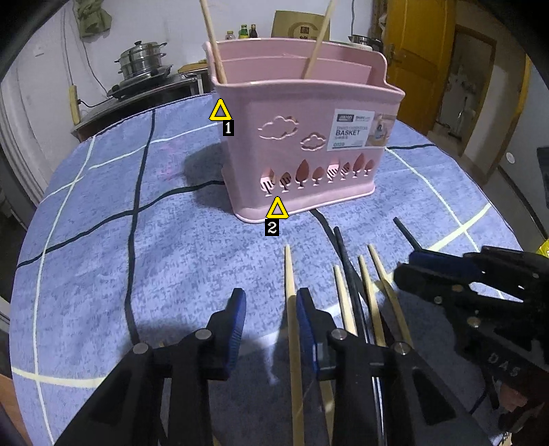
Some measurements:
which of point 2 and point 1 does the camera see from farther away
Point 2.
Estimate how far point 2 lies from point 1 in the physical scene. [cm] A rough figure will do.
Roughly 9 centimetres.
